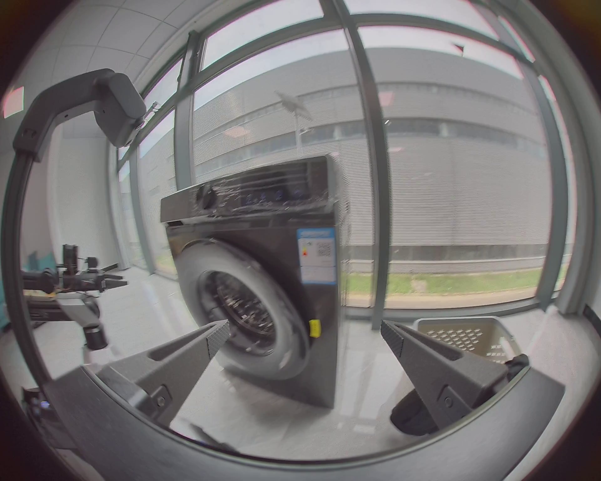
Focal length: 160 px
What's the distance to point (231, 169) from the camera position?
Approximately 1064 mm.
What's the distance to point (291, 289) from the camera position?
Approximately 329 mm.
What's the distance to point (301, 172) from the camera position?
Approximately 262 mm.
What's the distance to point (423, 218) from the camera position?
Approximately 742 mm.
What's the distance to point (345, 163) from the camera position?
Approximately 805 mm.
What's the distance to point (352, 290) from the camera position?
Approximately 980 mm.
